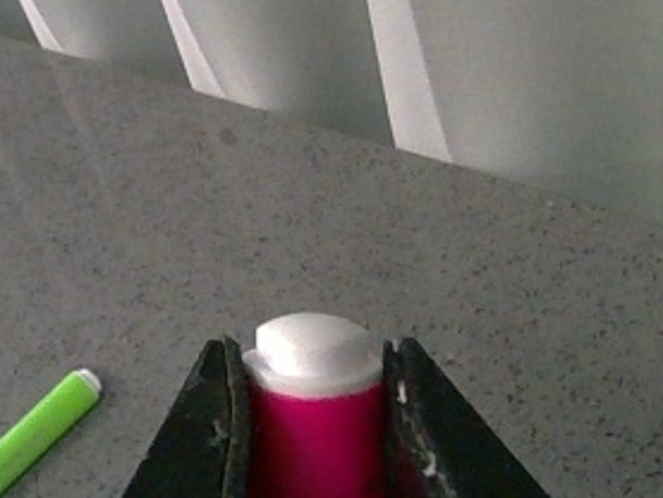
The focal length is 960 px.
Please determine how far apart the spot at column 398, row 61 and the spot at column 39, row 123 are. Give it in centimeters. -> approx 22.7 cm
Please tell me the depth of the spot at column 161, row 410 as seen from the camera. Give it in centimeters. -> 37.2 cm.
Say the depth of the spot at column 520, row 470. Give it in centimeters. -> Approximately 8.2 cm.
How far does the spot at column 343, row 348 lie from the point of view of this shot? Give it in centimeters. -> It's about 9.4 cm away.
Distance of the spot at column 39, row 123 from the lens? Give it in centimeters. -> About 53.6 cm from the camera.
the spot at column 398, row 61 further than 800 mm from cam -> no
